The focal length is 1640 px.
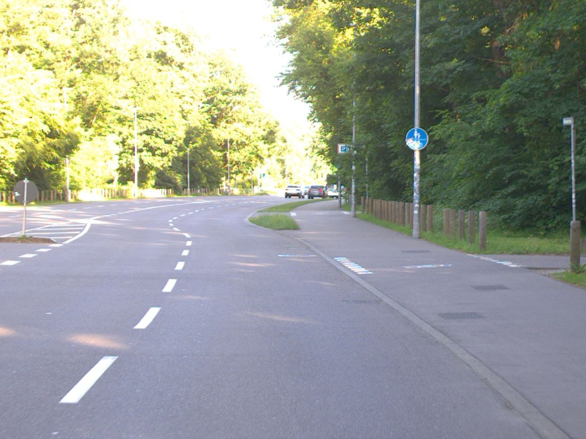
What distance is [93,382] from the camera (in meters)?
12.9

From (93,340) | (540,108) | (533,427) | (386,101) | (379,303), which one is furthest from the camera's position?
(386,101)

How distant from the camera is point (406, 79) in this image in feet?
195

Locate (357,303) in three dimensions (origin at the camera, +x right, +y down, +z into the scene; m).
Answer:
(0.88, 1.13, 22.29)

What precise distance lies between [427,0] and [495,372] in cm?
4558

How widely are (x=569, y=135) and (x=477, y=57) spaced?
27.1 feet

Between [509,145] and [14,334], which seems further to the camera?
[509,145]

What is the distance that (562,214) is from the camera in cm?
4351

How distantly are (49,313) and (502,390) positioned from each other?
8235 millimetres

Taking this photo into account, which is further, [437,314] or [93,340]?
[437,314]

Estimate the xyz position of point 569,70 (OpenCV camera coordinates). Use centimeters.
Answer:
(720, -384, 4244)

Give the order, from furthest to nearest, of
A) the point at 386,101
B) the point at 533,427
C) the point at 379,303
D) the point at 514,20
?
the point at 386,101 → the point at 514,20 → the point at 379,303 → the point at 533,427

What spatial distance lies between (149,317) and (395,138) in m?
50.8

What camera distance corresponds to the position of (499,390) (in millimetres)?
12700

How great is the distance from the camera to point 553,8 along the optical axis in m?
46.4

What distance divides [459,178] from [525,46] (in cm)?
934

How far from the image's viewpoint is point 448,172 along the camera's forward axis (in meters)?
54.4

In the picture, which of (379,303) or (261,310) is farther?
(379,303)

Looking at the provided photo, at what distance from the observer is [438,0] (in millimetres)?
58371

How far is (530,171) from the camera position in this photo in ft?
145

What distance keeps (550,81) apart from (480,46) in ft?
34.3

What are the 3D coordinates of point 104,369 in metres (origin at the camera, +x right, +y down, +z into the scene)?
(-1.58, 1.25, 13.83)

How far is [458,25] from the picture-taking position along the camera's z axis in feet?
168
